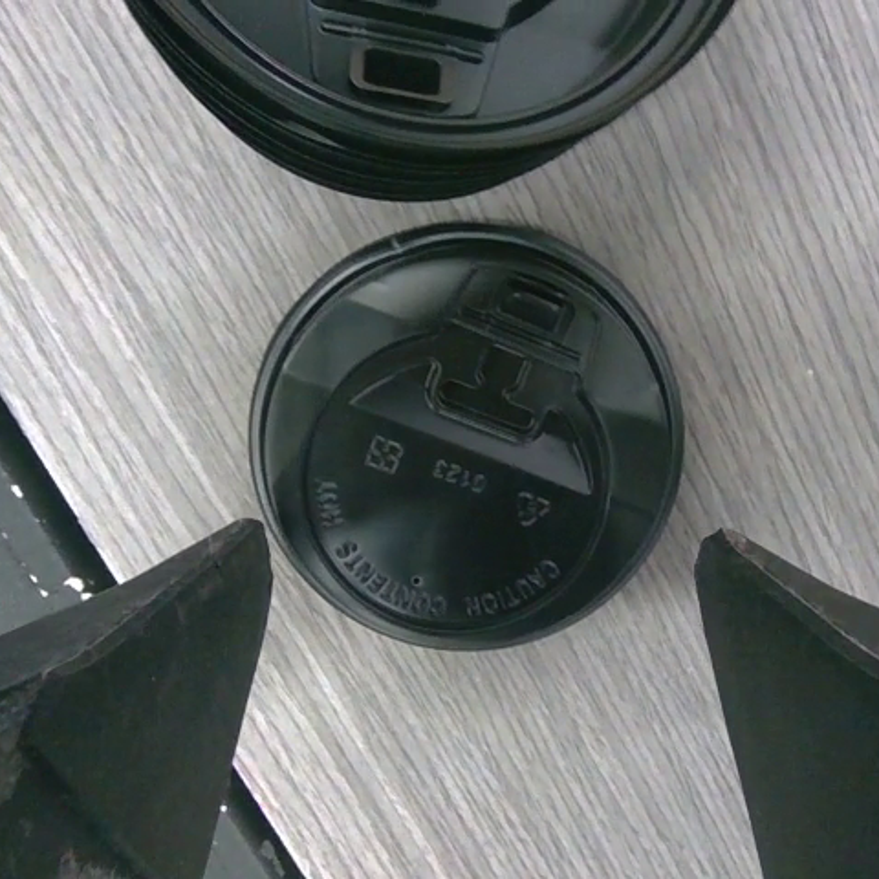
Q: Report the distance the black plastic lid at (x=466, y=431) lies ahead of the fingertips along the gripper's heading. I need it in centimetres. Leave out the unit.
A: 2
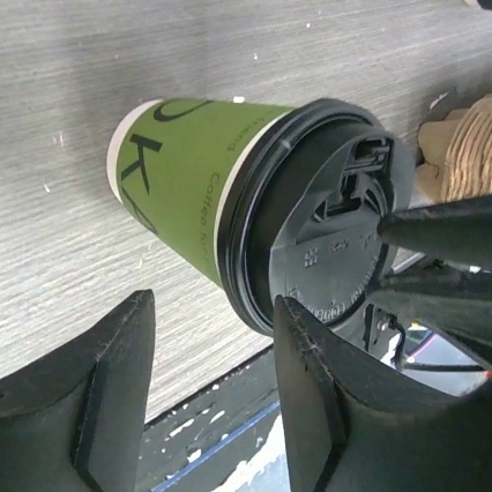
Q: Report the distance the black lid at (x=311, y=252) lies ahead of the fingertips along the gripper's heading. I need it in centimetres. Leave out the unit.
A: 2
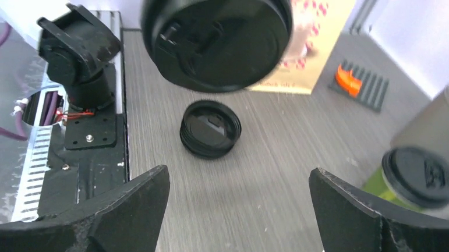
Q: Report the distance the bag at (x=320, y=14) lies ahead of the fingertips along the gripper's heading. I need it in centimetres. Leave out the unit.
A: 35
